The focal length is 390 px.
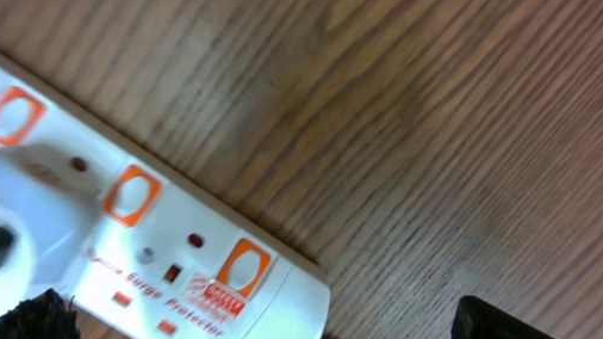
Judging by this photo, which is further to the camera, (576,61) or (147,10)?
(576,61)

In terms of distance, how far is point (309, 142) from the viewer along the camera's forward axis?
0.576 feet

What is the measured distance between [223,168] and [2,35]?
0.11 meters

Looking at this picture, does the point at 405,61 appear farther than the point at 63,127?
Yes

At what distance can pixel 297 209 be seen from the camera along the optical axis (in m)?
0.18

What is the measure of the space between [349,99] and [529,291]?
0.13 m

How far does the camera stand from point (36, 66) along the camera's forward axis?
158mm

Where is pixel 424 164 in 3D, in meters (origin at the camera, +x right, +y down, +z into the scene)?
(0.056, -0.002, 0.183)

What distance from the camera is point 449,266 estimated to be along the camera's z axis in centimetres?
19.4

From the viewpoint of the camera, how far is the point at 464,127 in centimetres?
18.2

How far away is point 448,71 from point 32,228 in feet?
0.57

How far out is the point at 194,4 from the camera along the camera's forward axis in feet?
0.53

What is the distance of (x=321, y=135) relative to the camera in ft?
0.58

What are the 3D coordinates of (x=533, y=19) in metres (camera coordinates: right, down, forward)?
(0.100, -0.065, 0.177)

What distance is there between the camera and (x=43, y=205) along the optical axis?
0.12 metres

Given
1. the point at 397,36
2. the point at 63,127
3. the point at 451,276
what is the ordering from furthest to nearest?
the point at 451,276, the point at 397,36, the point at 63,127

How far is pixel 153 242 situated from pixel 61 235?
0.04 meters

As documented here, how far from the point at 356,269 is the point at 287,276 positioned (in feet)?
0.14

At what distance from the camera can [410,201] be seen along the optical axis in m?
0.19

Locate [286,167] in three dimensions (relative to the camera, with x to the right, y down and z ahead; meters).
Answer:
(-0.007, -0.001, 0.176)

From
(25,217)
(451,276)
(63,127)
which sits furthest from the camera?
(451,276)

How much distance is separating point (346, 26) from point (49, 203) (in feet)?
0.44

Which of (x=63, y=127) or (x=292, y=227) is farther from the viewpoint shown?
(x=292, y=227)
